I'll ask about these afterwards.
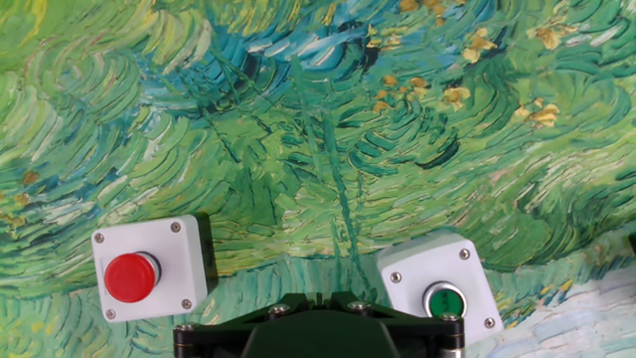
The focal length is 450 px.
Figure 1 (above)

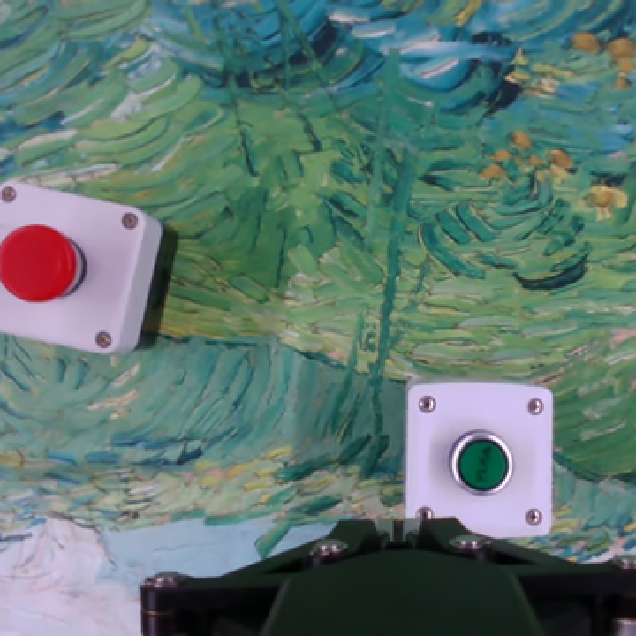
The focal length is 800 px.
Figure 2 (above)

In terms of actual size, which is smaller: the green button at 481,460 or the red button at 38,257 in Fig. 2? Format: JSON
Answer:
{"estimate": "green button"}
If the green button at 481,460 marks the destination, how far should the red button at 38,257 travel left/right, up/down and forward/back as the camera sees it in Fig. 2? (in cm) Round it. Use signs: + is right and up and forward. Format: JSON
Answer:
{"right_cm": 20, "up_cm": -9, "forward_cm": 1}
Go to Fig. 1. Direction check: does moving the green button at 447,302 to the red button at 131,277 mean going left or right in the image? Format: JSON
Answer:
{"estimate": "left"}
